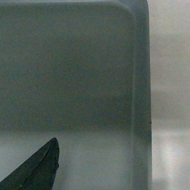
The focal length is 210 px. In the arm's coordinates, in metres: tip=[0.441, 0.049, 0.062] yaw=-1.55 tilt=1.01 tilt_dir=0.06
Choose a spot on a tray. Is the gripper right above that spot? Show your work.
Tray: at (46, 58)
Where the gripper would land: (143, 150)
Offset right in the picture ≈ -0.067 m
Offset up in the picture ≈ 0.065 m
Picture right, in the arm's axes = (cos(yaw), sin(yaw)) = (cos(-1.55), sin(-1.55)) = (0.021, -1.000)
Picture up, in the arm's axes = (-sin(yaw), cos(yaw)) = (1.000, 0.021)
Move = offset right * picture right + offset up * picture up = -0.067 * (0.021, -1.000) + 0.065 * (1.000, 0.021) = (0.064, 0.068) m
Goal = tip + move = (0.441, 0.049) + (0.064, 0.068) = (0.505, 0.117) m
Distance to move = sqrt(0.064^2 + 0.068^2) = 0.093 m
Lined up (within 0.02 m)? 0.093 >= 0.02, so no
